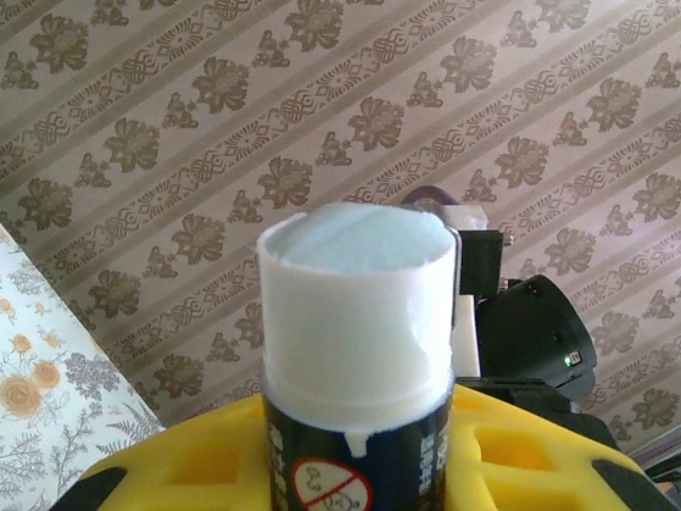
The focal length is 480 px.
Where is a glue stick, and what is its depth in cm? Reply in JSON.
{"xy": [358, 277], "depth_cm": 4.6}
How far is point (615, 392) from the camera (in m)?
0.677
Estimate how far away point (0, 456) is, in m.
0.387
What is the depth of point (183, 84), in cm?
57.6
